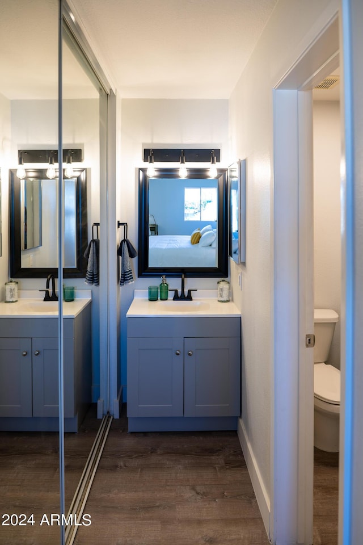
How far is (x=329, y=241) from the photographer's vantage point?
9.43 feet

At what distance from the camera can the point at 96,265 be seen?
7.38ft

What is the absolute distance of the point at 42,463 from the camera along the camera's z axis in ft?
4.69

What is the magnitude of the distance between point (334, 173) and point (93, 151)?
179cm

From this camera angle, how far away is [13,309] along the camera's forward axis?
3.88ft

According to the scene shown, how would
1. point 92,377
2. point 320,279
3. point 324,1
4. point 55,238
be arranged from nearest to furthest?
point 324,1 → point 55,238 → point 92,377 → point 320,279

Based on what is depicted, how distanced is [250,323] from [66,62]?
1694 millimetres

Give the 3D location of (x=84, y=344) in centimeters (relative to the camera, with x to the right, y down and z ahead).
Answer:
(-56, 41, 214)

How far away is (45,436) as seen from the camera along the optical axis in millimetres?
1482

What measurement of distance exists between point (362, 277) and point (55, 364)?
4.10ft

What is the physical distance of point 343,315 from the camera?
1029mm

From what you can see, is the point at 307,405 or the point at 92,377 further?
the point at 92,377

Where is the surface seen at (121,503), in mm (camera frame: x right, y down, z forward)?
(-317, 1224, 1986)

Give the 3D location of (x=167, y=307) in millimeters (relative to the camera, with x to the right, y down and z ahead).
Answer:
(-114, 275, 2953)

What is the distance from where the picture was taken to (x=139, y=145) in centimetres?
306

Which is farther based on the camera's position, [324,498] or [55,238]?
[324,498]

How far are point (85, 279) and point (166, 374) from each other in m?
0.98

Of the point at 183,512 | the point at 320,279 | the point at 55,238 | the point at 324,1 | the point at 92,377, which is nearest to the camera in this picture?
the point at 324,1

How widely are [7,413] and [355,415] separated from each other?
0.99m

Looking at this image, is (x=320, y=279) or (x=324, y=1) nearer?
(x=324, y=1)

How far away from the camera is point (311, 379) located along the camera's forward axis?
1.71m

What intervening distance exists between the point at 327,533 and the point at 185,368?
121cm

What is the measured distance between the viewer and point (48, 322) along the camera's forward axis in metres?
1.53
